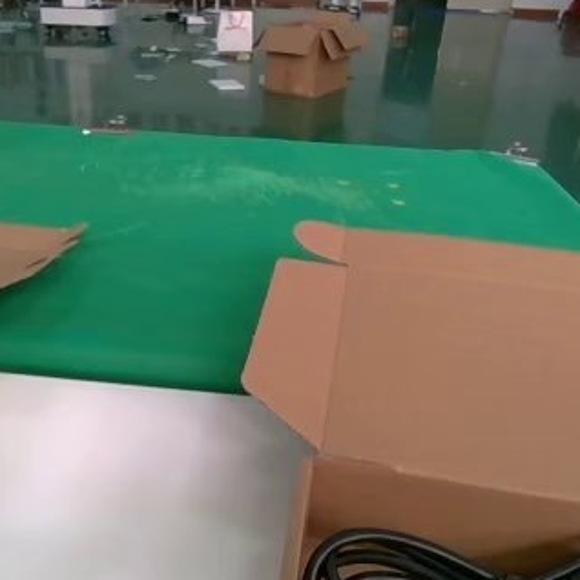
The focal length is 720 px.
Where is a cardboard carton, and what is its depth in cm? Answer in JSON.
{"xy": [310, 50], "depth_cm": 347.6}
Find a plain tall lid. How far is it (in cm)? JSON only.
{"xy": [540, 372], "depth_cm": 39.2}
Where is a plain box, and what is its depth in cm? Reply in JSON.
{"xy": [520, 405], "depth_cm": 37.1}
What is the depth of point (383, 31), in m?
5.202
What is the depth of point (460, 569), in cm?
30.3
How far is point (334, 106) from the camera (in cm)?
363.8
